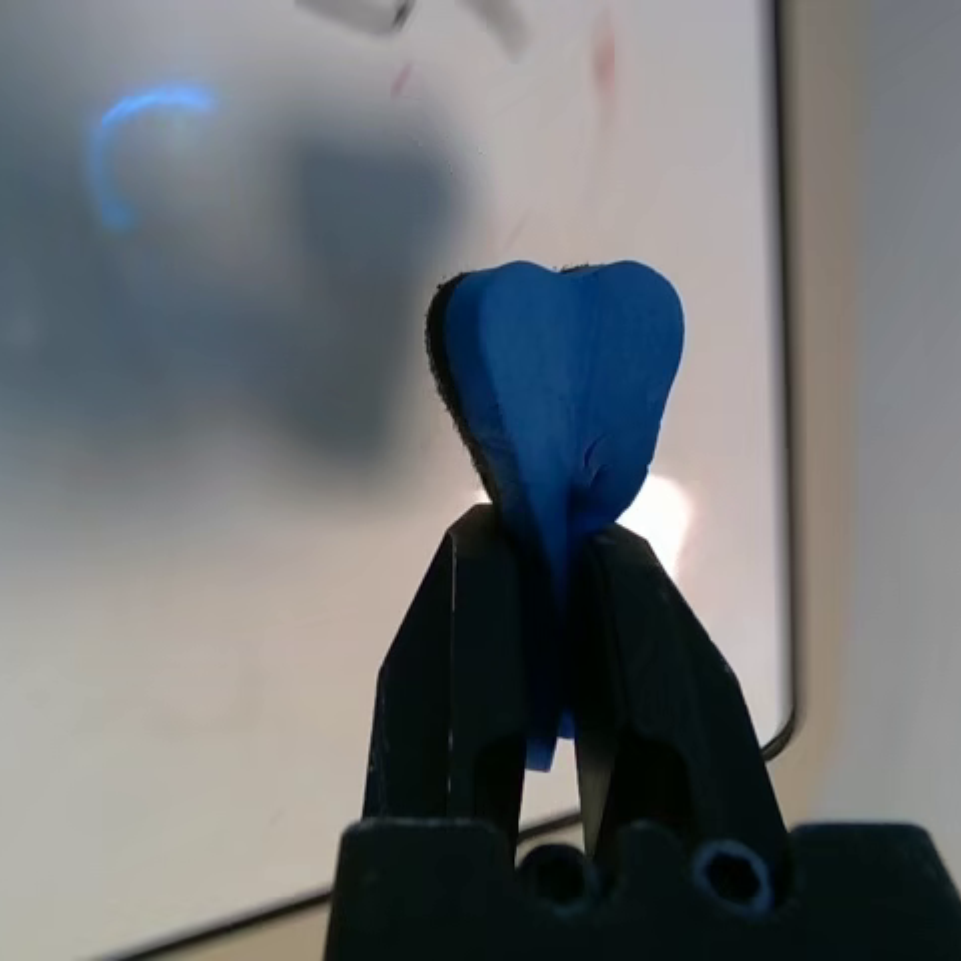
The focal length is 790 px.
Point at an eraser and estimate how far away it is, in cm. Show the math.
Location: (557, 391)
Edges: (554, 271), (554, 737)
Size in the image = 737 - 271 = 466 px
True size ≈ 6.3 cm
Depth = focal length * true size / size in the image = 790 * 6.3 / 466 = 10.7 cm
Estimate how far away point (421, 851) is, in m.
0.063
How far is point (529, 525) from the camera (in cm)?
10.7
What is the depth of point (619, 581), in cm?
9.7
